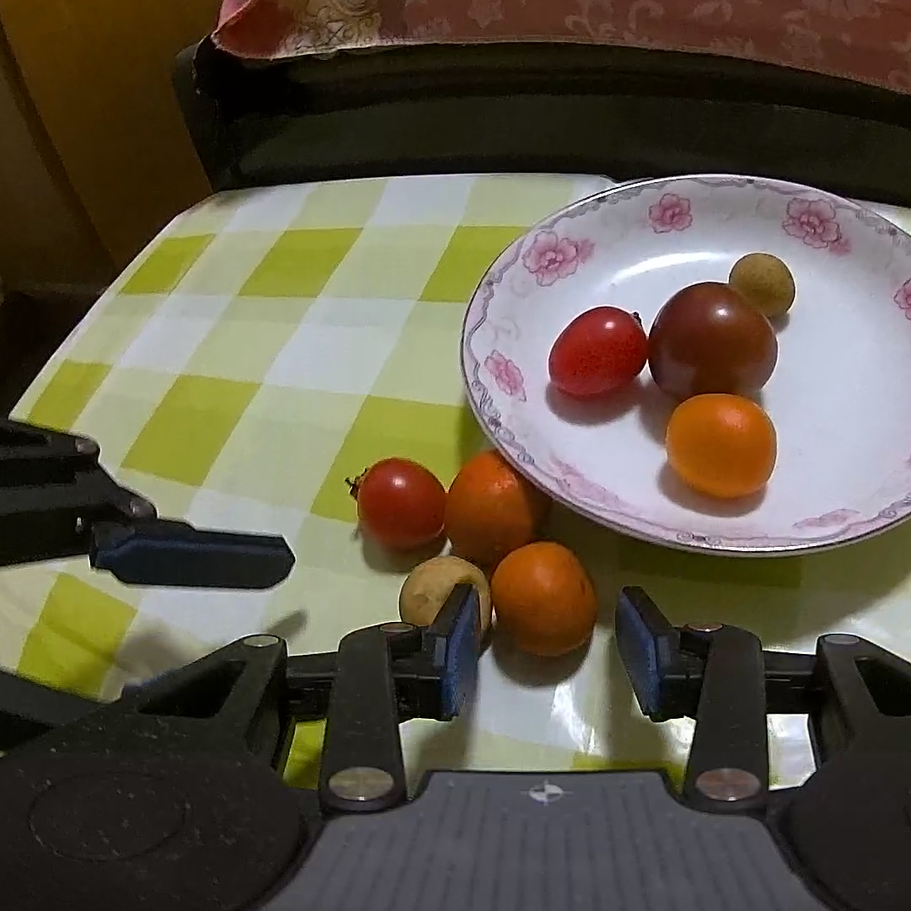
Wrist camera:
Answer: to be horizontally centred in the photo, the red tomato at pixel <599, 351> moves left.
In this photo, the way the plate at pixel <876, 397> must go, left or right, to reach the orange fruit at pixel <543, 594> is left.
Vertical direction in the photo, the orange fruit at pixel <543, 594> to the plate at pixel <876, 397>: up.
